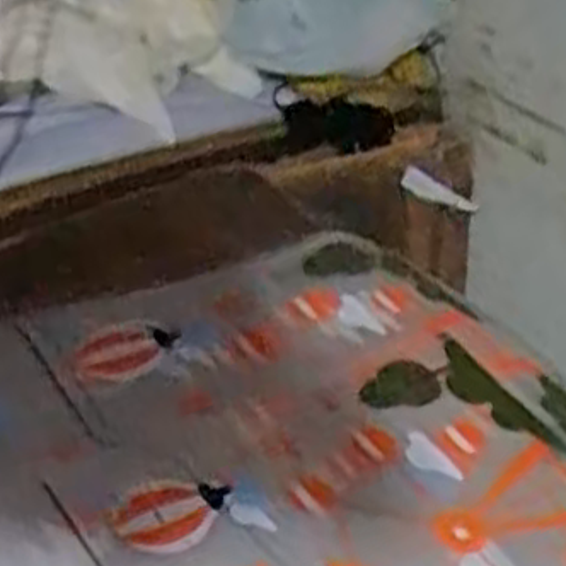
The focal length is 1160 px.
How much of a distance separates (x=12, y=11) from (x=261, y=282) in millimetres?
381

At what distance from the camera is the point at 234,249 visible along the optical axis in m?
1.14

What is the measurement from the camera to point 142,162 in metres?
1.15

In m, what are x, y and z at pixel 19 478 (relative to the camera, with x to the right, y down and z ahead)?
(-0.182, 0.134, 0.786)

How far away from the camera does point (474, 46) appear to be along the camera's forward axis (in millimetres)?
1311

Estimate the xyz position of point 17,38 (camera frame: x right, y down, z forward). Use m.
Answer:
(-0.254, -0.233, 1.120)

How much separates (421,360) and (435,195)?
37.2 centimetres

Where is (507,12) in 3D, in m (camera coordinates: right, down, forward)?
(0.239, -0.288, 1.280)

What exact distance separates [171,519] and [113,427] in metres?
0.09

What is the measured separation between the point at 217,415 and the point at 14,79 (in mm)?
483

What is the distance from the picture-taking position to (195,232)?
1.12 meters

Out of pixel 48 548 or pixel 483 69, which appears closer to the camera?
pixel 48 548

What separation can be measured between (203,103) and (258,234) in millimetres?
151

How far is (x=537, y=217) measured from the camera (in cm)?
127.0

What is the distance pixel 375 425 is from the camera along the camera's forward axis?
86.3 cm

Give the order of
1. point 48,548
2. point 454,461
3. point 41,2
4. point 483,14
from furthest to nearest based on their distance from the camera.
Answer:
point 483,14, point 41,2, point 454,461, point 48,548

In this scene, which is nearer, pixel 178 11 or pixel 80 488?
pixel 80 488

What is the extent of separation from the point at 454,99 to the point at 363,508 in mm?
671

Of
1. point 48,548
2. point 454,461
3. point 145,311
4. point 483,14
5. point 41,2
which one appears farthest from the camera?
point 483,14

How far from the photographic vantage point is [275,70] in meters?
1.28

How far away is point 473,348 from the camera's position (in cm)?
94.2

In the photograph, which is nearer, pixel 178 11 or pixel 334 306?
pixel 334 306

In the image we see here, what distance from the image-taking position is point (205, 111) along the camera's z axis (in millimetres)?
1186
